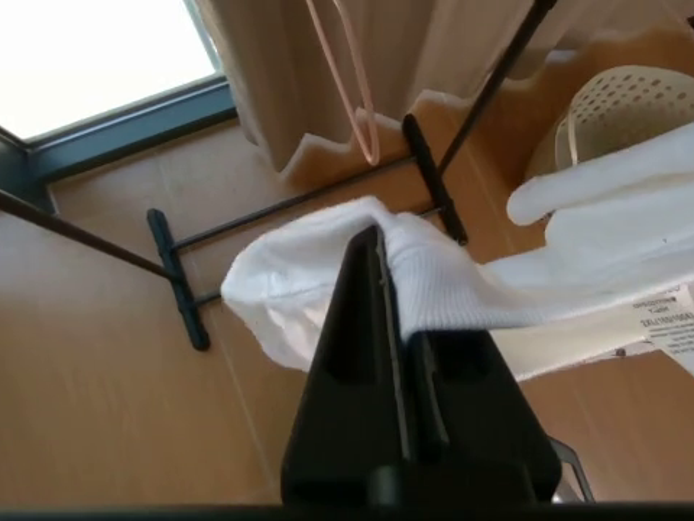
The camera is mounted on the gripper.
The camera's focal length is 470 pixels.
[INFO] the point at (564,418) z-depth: 1.22 metres.
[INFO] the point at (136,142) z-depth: 1.22 metres.
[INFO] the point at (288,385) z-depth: 1.21 metres.
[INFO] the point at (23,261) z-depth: 1.23 metres.
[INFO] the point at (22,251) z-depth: 1.23 metres.
